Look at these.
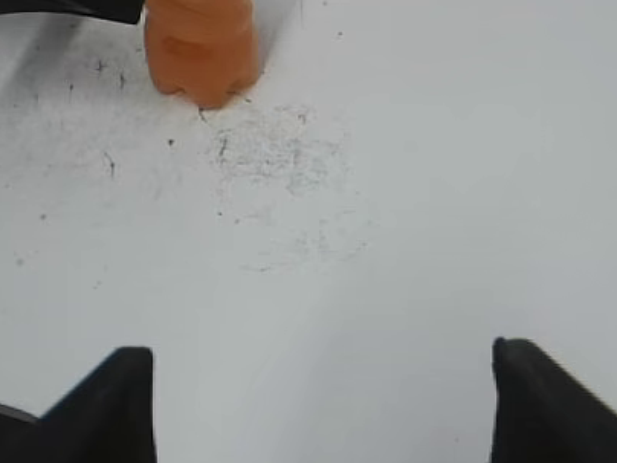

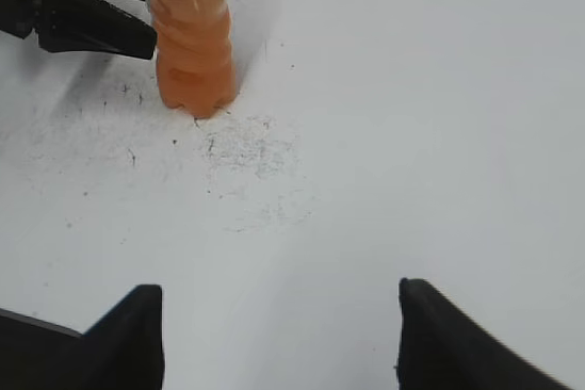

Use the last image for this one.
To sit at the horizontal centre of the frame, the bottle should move right.
